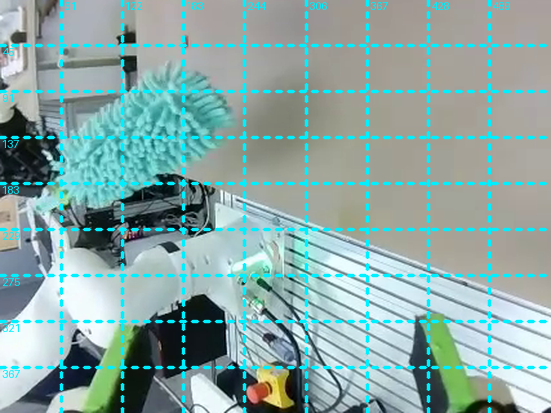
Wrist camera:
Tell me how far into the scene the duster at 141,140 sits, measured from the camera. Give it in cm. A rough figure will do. 48 cm.
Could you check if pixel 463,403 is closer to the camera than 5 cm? No.
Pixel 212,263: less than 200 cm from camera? Yes.
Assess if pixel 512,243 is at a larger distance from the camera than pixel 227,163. No.
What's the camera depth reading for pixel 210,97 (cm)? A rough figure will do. 45 cm.
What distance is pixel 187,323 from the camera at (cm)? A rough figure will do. 224 cm.
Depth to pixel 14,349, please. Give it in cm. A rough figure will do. 66 cm.
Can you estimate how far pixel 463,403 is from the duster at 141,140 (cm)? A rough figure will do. 45 cm.
